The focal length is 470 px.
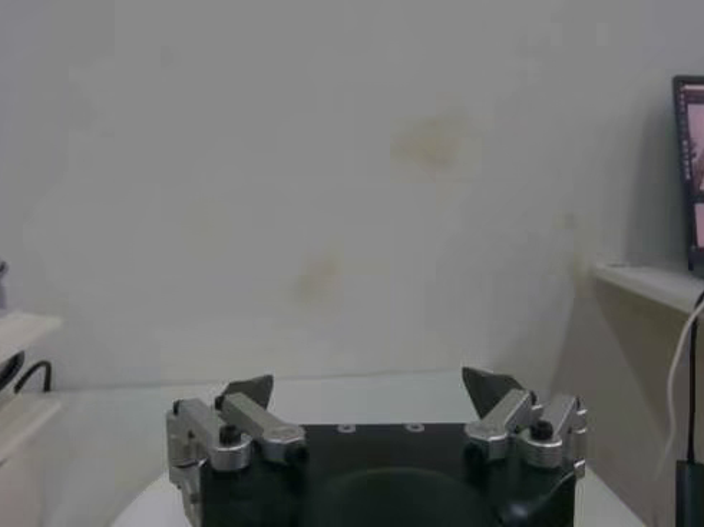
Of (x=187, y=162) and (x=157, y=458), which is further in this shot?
(x=187, y=162)

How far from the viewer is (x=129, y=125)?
0.574 meters

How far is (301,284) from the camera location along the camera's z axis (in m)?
0.643

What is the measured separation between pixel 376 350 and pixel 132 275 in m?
0.344

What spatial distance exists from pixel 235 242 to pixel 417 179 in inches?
10.11

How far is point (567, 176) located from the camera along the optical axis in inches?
26.54

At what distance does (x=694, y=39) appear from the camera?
2.186 feet

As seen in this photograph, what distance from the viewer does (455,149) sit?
2.104 ft

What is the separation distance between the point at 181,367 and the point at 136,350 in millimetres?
62

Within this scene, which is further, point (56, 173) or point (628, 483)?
point (628, 483)

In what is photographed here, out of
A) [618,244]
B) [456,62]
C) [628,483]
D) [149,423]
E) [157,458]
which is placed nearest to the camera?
[157,458]

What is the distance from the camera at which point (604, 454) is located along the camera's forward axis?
2.562 ft

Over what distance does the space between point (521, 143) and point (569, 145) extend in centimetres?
7.4

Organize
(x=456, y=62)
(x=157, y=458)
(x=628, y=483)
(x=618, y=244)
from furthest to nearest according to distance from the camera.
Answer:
(x=628, y=483)
(x=618, y=244)
(x=456, y=62)
(x=157, y=458)

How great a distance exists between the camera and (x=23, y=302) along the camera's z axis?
1.958 ft

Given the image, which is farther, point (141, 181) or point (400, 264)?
point (400, 264)

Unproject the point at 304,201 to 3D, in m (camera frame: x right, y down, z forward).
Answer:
(-0.062, -0.082, 0.623)

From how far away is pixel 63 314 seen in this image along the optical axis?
606 mm

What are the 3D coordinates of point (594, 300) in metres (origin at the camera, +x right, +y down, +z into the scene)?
(0.369, 0.056, 0.719)

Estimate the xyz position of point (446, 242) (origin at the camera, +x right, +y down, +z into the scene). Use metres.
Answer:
(0.132, -0.029, 0.664)

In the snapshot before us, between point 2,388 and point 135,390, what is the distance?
0.311m

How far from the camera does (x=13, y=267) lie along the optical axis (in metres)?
0.587

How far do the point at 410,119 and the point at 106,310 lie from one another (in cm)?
47.0
